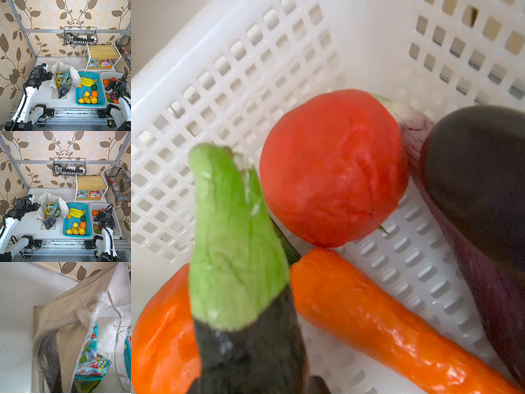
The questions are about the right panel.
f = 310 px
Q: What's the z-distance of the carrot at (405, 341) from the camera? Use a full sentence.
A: Measured from the camera, the carrot at (405, 341) is 152 millimetres away.
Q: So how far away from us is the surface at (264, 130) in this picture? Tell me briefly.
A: The depth of the surface at (264, 130) is 187 millimetres.
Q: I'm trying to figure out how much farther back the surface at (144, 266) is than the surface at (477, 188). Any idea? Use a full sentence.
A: Along the optical axis, the surface at (144, 266) lies beyond the surface at (477, 188) by 69 millimetres.
